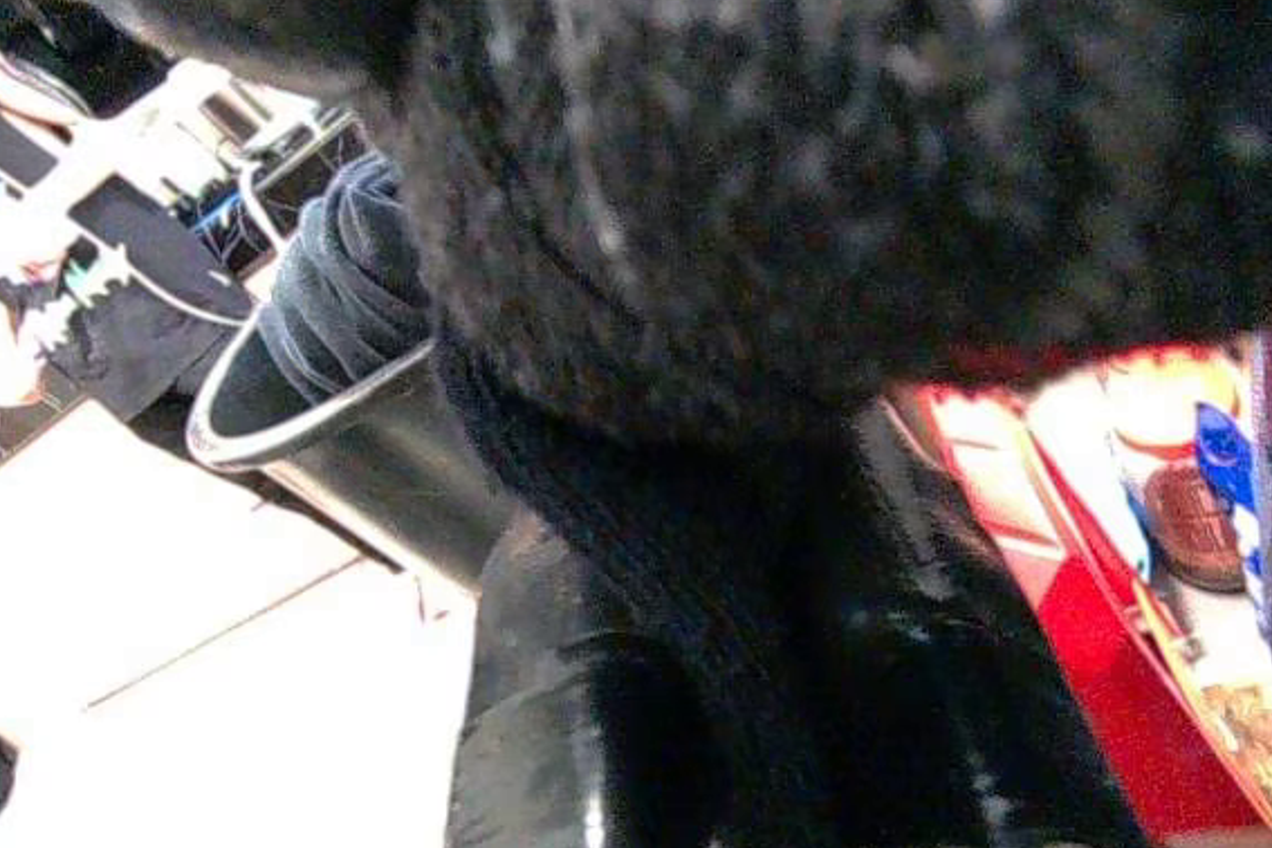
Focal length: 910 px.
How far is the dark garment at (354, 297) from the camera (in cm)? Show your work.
True size ≈ 6.7 cm
Endpoints: (303, 212), (391, 358)
Size in pixels = √((391 - 303)² + (358 - 212)²) = 170 px
Depth = focal length × true size / size in pixels = 910 × 6.7 / 170 = 35.9 cm
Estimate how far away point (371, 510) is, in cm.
40.4
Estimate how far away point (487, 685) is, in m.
0.058
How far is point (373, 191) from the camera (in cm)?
33.1
